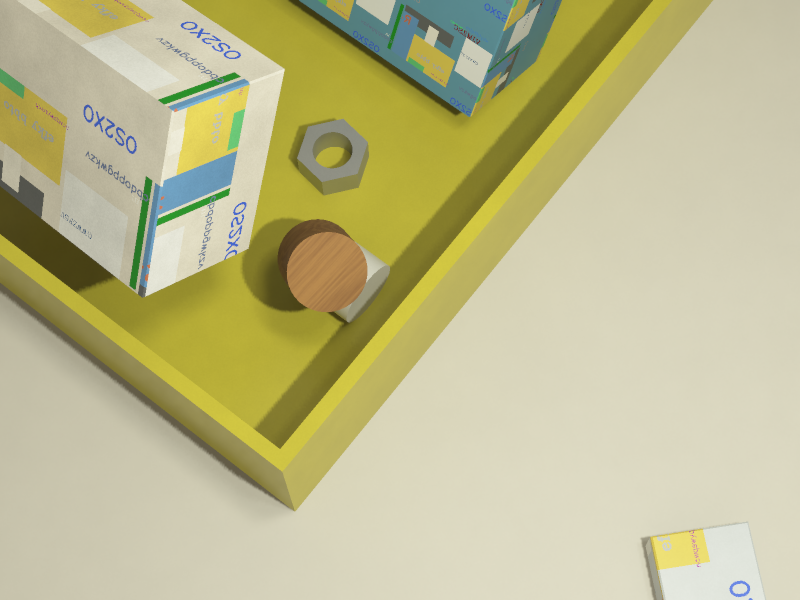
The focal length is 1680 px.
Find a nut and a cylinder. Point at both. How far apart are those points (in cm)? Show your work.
Nut: at (328, 139), depth: about 86.7 cm
Cylinder: at (322, 265), depth: about 77.4 cm
Difference in the image plane: about 6.7 cm
Depth difference = 86.7 - 77.4 = 9.3 cm
Distance = sqrt(difference in the image plane^2 + depth difference^2) = sqrt(6.7^2 + 9.3^2) = 11.5 cm
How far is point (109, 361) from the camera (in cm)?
82.1
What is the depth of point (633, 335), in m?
0.839
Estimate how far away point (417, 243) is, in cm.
85.6
